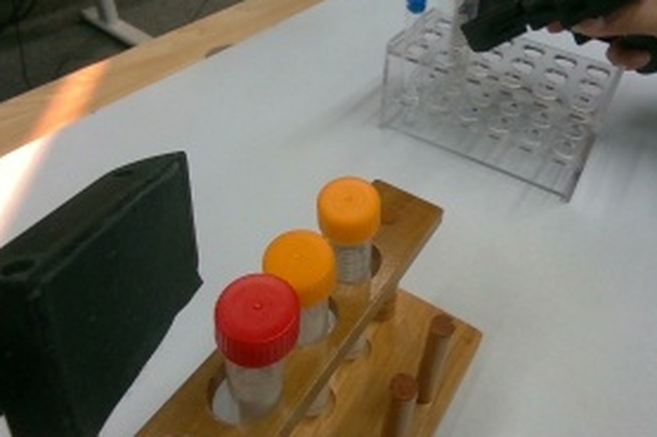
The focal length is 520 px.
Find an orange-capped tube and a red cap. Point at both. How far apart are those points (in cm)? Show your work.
Orange-capped tube: pixel (348, 194), depth: about 16.8 cm
Red cap: pixel (256, 312), depth: about 12.5 cm
Offset in the image plane: about 3.1 cm
Depth offset = 16.8 - 12.5 = 4.3 cm
Straight-line distance = sqrt(offset in the image plane^2 + depth offset^2) = sqrt(3.1^2 + 4.3^2) = 5.3 cm
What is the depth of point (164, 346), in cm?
25.4
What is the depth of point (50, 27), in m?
1.729
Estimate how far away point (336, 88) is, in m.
0.446
